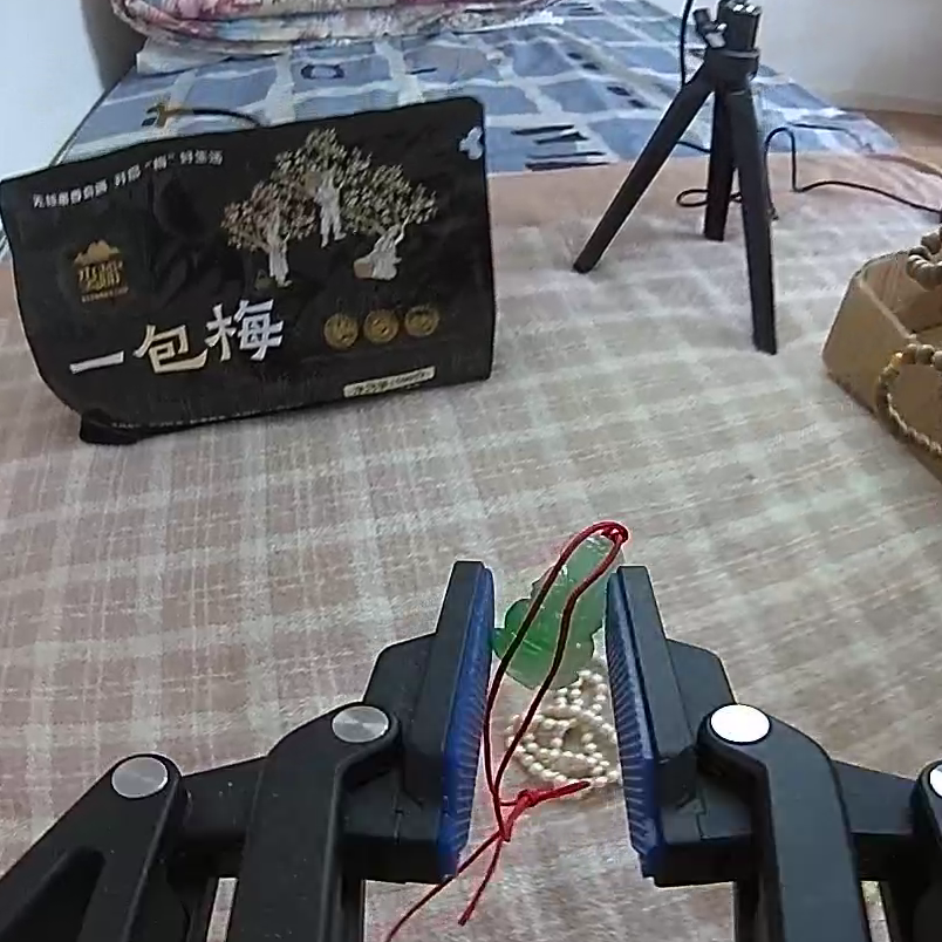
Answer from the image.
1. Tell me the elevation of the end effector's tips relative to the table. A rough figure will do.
The tips are 135mm up.
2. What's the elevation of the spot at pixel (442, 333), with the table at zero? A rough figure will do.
Its height is 35mm.
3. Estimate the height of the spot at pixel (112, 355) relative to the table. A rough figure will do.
It's 51mm up.
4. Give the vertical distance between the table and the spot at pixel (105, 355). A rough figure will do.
It's 52mm up.
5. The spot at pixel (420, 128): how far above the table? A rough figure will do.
Its height is 134mm.
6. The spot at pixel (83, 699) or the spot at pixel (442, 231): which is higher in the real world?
The spot at pixel (442, 231) is higher.
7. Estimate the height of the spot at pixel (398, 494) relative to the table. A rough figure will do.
It's 0mm up.
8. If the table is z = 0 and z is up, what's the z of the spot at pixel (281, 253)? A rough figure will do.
It's 82mm up.
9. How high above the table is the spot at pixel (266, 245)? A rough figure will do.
Its height is 87mm.
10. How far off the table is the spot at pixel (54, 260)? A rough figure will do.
It's 102mm up.
